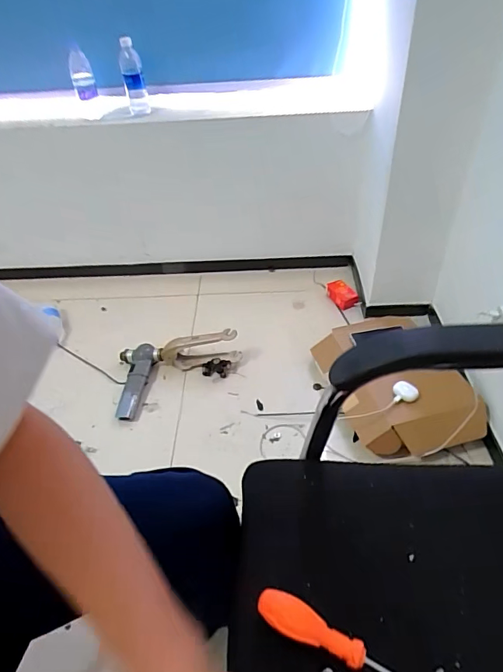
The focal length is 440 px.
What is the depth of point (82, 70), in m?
1.27
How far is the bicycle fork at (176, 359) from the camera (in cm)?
126.8
